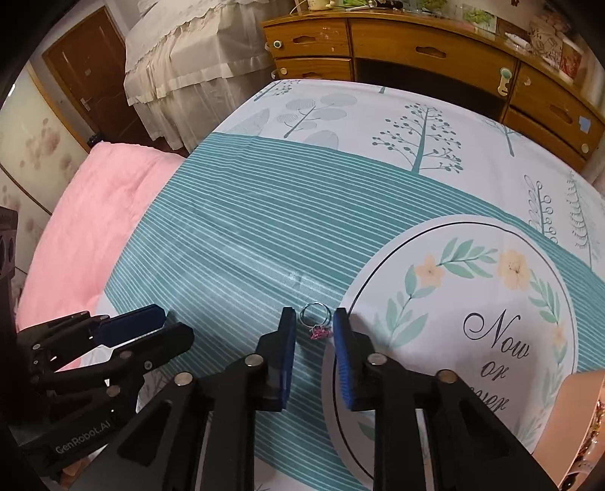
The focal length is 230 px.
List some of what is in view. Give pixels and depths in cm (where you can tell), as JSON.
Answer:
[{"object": "wooden dresser", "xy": [435, 49]}, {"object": "pink stone", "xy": [319, 334], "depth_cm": 12.7}, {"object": "teal striped bedsheet", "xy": [246, 234], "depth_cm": 16.5}]

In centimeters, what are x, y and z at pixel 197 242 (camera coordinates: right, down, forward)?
(-9.5, -1.4, 17.3)

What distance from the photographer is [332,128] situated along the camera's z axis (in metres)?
0.20

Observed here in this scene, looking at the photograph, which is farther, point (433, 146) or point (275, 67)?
point (275, 67)

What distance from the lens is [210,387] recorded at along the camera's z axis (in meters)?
0.06

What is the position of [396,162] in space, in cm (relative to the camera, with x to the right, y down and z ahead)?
(6.8, -8.0, 16.8)

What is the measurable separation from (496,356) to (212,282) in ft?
0.64

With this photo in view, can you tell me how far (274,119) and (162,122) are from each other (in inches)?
63.01

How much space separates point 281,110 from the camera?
0.23 m

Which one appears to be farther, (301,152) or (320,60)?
(320,60)

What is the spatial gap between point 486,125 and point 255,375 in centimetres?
31.2

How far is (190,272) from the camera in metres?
0.16

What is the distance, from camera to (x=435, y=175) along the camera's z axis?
0.16m

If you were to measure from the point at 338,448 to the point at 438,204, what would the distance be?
0.564 feet

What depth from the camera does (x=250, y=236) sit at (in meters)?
0.16

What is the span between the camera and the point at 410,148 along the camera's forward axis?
17.2 centimetres

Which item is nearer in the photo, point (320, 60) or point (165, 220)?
point (165, 220)

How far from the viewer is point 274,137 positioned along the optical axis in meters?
0.21
